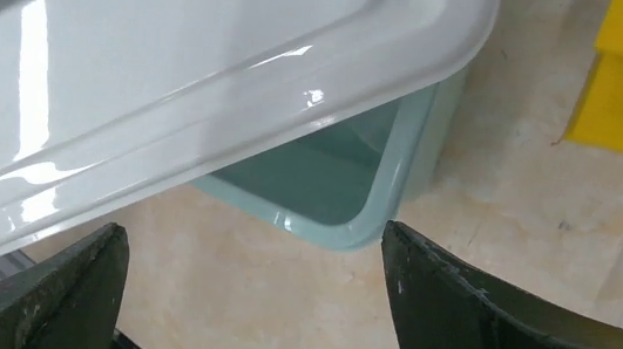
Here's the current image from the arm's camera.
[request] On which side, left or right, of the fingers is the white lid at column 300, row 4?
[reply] Pretty sure it's right.
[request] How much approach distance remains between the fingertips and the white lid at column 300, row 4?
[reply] 3.2 inches ahead.
